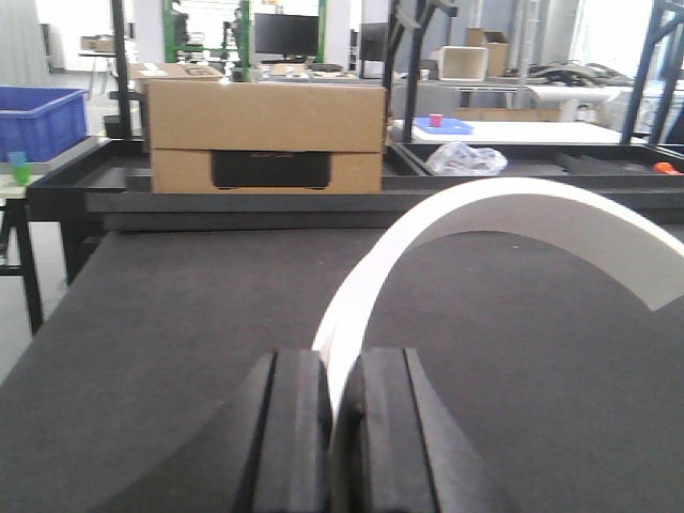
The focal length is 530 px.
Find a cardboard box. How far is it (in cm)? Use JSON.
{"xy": [268, 133], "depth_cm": 104.1}
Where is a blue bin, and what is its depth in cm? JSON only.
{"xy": [37, 120], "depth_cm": 155.3}
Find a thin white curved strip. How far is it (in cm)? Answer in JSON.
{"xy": [513, 208], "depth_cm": 16.6}
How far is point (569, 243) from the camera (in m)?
0.18
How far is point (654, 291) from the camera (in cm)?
17.9
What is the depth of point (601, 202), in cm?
17.3
